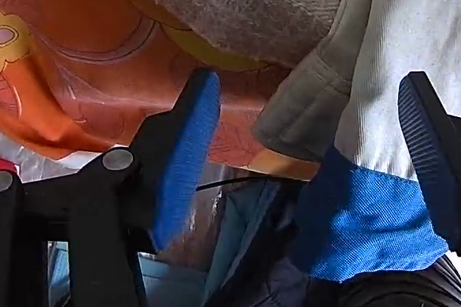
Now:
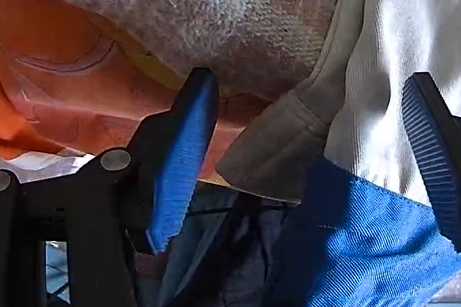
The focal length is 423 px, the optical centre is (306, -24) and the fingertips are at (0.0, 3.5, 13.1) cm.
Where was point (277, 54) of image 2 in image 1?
[297, 14]
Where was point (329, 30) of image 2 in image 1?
out of view
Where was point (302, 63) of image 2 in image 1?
[320, 22]
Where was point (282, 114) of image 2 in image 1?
[306, 73]
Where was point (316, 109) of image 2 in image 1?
[336, 66]
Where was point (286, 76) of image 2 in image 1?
[305, 35]
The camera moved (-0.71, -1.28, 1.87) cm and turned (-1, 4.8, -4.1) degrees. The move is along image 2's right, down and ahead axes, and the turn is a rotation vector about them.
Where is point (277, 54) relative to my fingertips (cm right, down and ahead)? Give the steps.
In image 1: (297, 14)
Lens distortion: small
Corrected for the turn = (297, 14) rotated by (1, -4.8, 4.1) degrees = (259, 5)
Disparity in y = 5 - 54 = -49 px
Pixels from centre = 5 - (-24) = 29 px
Depth = (focal length * move down - pixels from centre * move ahead) / disparity = (423 * (-1.28) - 29 * 1.87) / (-49) = (-541.44 - 54.23) / (-49) = -595.67 / (-49) = 12.2 cm
Right of the camera = (x - centre x) * depth / focal length = (277 - 306) * 12.2 / 423 = -0.8 cm
Down from the camera = (y - centre y) * depth / focal length = (54 - (-24)) * 12.2 / 423 = 2.2 cm
Offset = (right, down, depth) - fingertips = (-0.8, 2.2, 12.2) - (0.0, 3.5, 13.1) = (-0.8, -1.3, -0.9) cm
Between the fingers? maybe
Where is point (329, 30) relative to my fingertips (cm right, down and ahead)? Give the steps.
In image 1: out of view, so can't triangulate
Estimated depth: about 12.7 cm
Right of the camera = (x - centre x) * depth / focal length = (329 - 306) * 12.7 / 423 = 0.7 cm
Down from the camera = (y - centre y) * depth / focal length = (30 - (-24)) * 12.7 / 423 = 1.6 cm
Offset = (right, down, depth) - fingertips = (0.7, 1.6, 12.7) - (0.0, 3.5, 13.1) = (0.7, -1.9, -0.4) cm
Between the fingers? no
